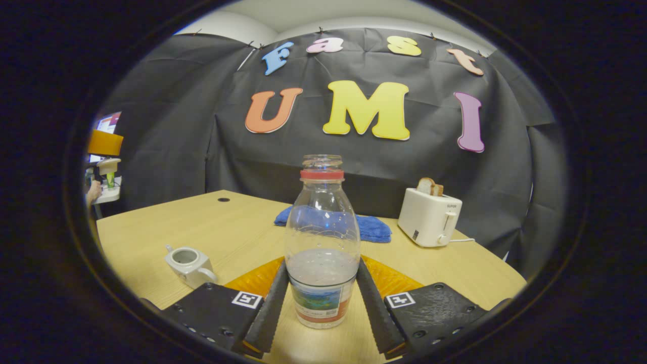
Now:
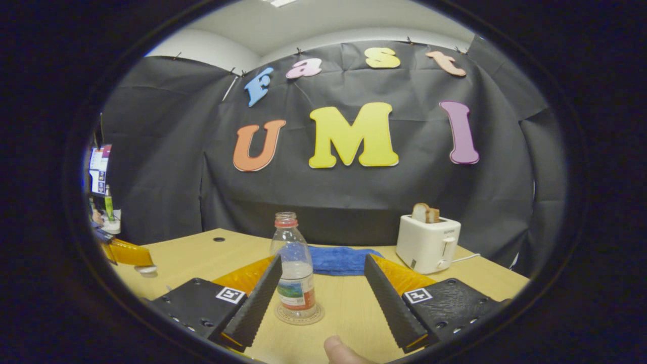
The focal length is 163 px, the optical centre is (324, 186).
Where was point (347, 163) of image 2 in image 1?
[360, 132]
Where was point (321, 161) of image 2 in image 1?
[335, 128]
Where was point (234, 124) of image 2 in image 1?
[249, 90]
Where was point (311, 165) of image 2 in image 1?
[325, 130]
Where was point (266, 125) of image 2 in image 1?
[282, 92]
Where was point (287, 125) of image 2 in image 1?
[304, 93]
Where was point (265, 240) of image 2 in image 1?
[270, 201]
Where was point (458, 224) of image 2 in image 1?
[459, 202]
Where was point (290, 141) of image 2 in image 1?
[306, 108]
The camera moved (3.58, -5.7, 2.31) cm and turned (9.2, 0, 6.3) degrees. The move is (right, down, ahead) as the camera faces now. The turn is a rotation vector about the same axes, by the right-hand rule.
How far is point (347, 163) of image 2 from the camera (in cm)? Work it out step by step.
In image 1: (360, 132)
Lens distortion: too large to triangulate
Depth by eye ≈ 63.1 cm
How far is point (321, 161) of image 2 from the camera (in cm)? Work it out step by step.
In image 1: (335, 128)
Lens distortion: too large to triangulate
Depth by eye ≈ 66.7 cm
